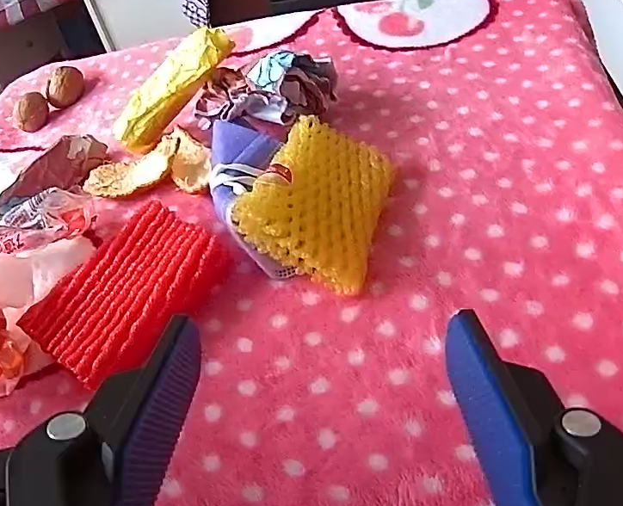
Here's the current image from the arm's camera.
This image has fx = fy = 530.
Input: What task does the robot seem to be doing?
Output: Picking up or sorting scattered items
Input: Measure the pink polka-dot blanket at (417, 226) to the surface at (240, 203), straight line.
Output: The distance of the pink polka-dot blanket at (417, 226) from the surface at (240, 203) is about 3.1 inches.
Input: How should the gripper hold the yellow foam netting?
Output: Gently, since it is soft and squashes easily
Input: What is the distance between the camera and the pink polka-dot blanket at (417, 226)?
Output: The camera sees the pink polka-dot blanket at (417, 226) at a depth of 9.0 inches.
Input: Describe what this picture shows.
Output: A gripper with two blue-lined fingers is open over a pink polka-dot cloth scattered with red and yellow foam netting, crumpled wrappers, dried peel and two walnuts.
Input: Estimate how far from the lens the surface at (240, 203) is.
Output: Measured from the camera, the surface at (240, 203) is 8.1 inches away.
